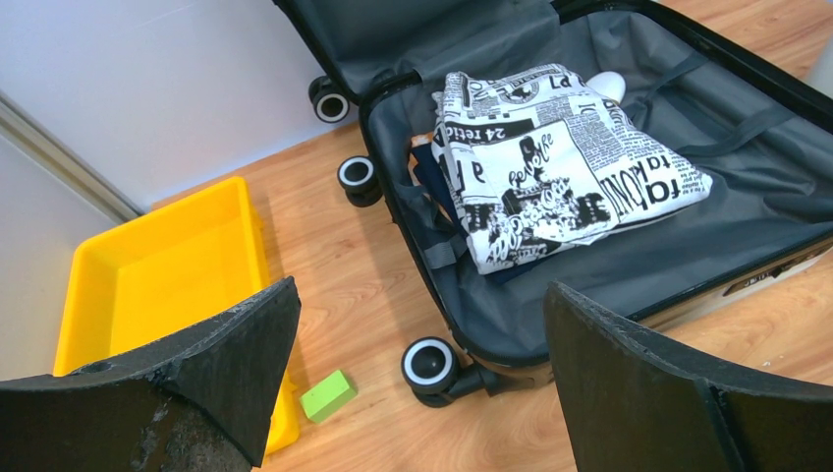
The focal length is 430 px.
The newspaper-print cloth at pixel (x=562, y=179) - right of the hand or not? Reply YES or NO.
YES
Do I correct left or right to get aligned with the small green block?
left
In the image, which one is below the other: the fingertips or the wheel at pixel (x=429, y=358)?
the wheel at pixel (x=429, y=358)
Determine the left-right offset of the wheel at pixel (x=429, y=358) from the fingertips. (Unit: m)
right 0.006 metres
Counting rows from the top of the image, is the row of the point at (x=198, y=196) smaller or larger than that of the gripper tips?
smaller
